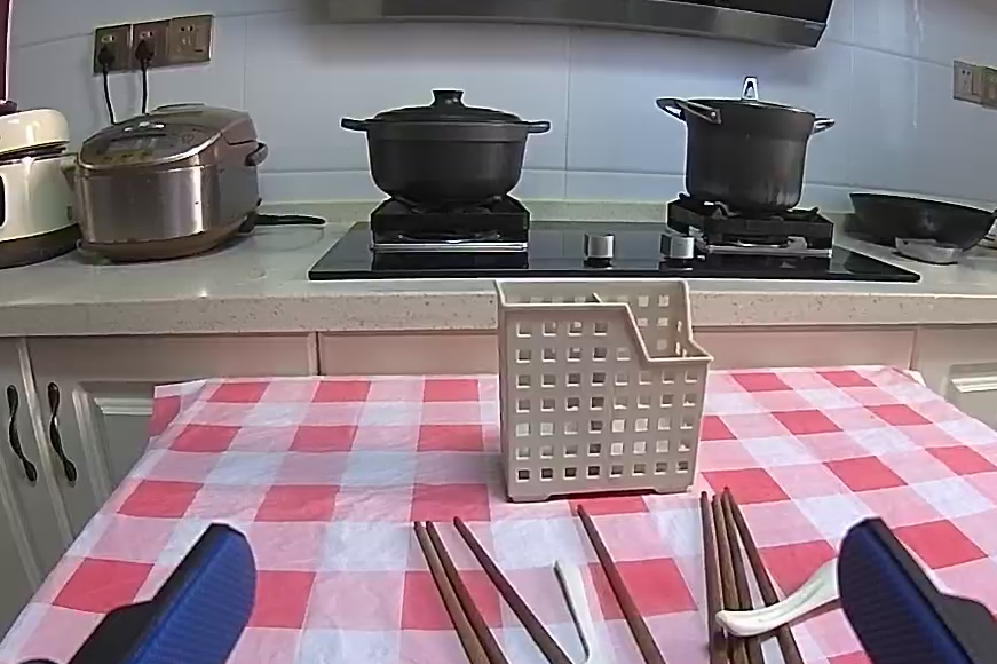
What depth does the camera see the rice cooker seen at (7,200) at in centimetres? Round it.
It's roughly 82 cm from the lens.

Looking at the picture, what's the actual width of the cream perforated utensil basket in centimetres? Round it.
Roughly 14 cm.

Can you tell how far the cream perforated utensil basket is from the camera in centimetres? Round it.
I'd estimate 48 cm.

